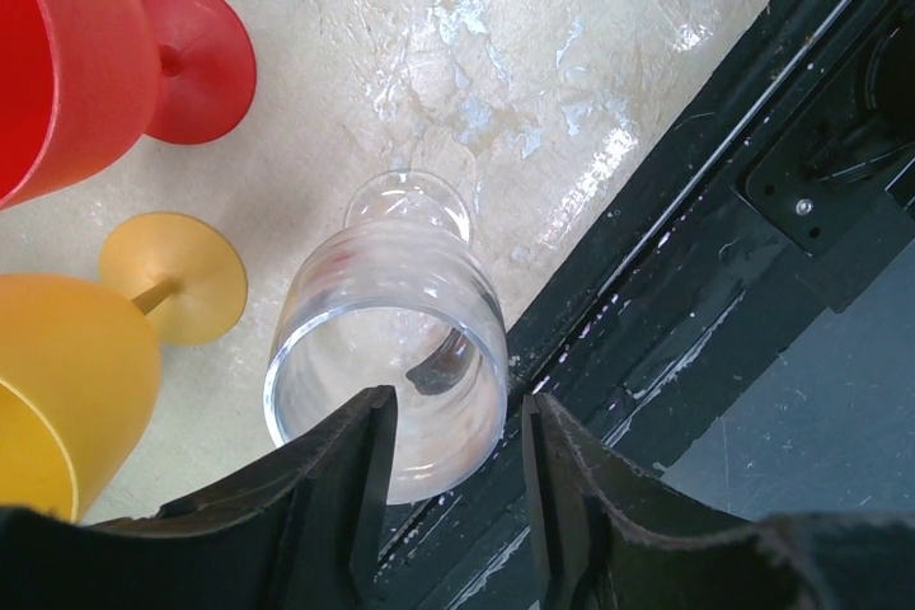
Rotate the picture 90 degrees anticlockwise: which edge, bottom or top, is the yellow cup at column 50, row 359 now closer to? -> bottom
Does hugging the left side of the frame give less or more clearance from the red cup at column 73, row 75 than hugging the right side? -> less
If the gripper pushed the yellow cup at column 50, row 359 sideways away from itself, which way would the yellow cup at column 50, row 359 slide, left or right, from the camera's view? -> left
